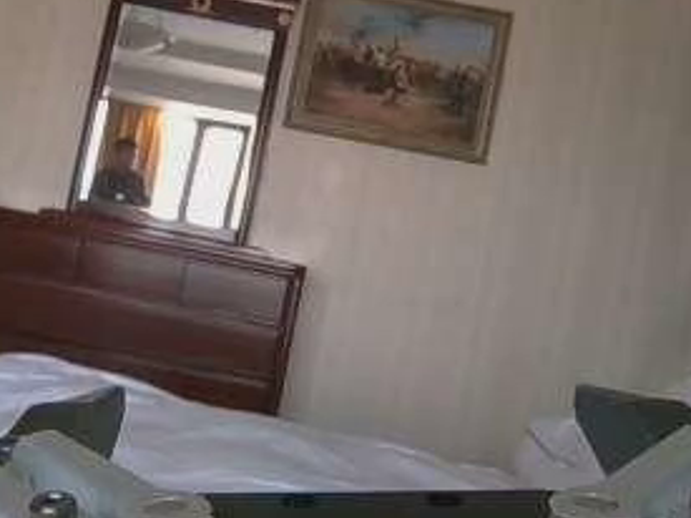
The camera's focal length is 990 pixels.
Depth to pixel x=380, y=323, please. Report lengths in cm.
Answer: 381 centimetres
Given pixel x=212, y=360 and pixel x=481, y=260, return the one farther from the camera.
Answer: pixel x=481, y=260
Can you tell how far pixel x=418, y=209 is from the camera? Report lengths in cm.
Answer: 381 centimetres
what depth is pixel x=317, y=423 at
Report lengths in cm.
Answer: 380 centimetres
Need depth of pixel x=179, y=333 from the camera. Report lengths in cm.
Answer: 331 centimetres
